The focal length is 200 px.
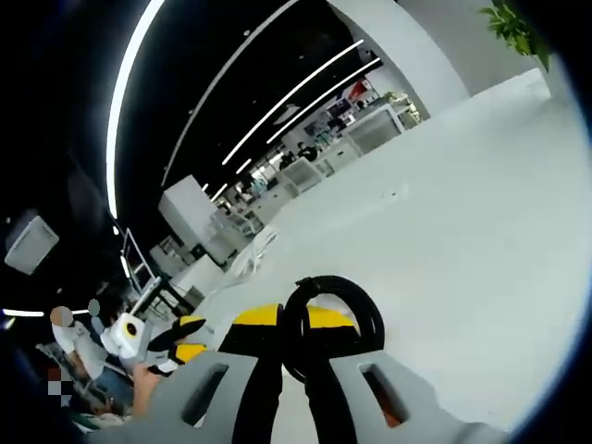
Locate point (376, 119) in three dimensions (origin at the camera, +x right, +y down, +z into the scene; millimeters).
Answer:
(592, -736, 1183)

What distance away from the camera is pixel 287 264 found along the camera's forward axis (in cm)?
45.1

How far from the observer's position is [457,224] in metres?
0.190

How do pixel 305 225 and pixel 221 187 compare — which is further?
pixel 221 187

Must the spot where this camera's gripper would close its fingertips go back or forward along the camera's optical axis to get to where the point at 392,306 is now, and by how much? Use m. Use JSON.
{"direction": "forward", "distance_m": 0.054}

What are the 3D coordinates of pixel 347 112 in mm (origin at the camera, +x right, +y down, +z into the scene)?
(1371, -2850, 4395)

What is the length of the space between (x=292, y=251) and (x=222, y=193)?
5230 millimetres

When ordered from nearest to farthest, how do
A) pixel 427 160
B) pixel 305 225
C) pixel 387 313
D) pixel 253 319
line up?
pixel 253 319
pixel 387 313
pixel 427 160
pixel 305 225

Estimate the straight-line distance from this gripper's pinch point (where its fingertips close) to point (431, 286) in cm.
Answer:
13.9

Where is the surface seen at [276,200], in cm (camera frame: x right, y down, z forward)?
(-27.3, -33.2, 293.2)

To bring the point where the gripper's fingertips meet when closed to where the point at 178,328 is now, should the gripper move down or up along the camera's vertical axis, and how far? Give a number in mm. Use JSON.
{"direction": "down", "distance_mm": 123}

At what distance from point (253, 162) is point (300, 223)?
5032 millimetres

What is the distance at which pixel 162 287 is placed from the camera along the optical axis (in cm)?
72.3

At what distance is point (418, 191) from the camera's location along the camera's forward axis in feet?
1.028

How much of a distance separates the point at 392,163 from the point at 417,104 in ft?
7.799

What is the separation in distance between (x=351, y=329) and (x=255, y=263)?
50.1 centimetres

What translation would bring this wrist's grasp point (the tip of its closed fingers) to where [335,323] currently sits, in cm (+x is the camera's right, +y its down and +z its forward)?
(0.9, -0.5, -4.1)

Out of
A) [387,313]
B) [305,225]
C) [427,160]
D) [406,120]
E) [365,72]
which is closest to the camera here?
[387,313]

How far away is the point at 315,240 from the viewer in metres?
0.455

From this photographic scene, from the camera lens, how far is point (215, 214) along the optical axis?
403.5cm

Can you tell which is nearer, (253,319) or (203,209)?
(253,319)

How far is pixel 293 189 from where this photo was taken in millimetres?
2726

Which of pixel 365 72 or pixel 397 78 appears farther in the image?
pixel 365 72

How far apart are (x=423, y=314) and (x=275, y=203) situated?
2.863 m

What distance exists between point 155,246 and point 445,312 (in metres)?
6.092

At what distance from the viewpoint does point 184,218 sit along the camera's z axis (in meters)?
4.131

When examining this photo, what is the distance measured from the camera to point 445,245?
7.28 inches
